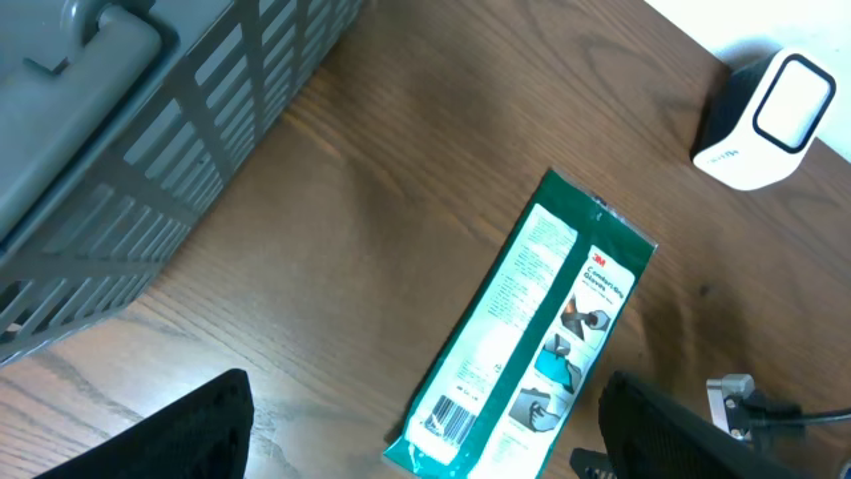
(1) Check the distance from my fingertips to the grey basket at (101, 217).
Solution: The fingertips are 130 mm from the grey basket at (101, 217).
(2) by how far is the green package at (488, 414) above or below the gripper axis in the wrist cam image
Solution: Jog 224 mm down.
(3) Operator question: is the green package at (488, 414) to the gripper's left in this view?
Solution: Nope
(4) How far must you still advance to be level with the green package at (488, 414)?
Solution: The green package at (488, 414): 195 mm.
